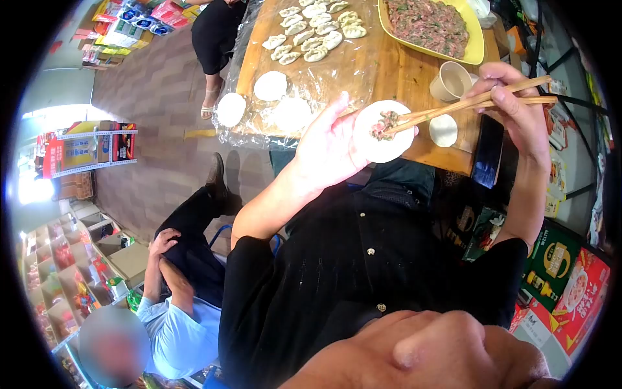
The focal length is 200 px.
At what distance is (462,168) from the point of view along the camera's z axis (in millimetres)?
353

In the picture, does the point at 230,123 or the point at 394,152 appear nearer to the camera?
the point at 394,152

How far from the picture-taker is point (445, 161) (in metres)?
0.357

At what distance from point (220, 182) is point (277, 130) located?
0.754 metres

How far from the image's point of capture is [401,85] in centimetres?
34.1

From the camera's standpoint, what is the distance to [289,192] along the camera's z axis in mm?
272

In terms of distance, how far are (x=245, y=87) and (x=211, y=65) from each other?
458 millimetres

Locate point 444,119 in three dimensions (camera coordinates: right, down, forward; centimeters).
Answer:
(27.4, -16.7, 33.5)

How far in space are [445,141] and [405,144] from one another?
220 mm

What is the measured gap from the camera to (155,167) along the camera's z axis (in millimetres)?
1276

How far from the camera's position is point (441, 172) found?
2.799 feet

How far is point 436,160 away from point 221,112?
19.57 inches

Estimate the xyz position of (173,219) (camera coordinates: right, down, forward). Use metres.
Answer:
(-0.648, 0.097, 0.737)

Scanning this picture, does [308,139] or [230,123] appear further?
[230,123]

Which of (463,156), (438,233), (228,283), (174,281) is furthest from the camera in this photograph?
(438,233)

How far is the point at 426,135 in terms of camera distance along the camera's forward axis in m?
0.353

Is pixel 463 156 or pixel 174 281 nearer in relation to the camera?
pixel 463 156

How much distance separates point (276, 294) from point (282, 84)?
39.4cm

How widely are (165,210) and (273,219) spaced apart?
1.578 metres

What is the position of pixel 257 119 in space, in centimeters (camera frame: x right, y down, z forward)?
(-13.1, -17.6, 40.7)

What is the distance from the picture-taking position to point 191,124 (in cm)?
117.6

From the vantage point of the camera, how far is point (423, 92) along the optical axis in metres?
0.335

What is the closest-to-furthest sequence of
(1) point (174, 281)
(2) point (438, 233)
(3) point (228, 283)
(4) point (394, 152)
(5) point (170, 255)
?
(4) point (394, 152)
(3) point (228, 283)
(1) point (174, 281)
(5) point (170, 255)
(2) point (438, 233)
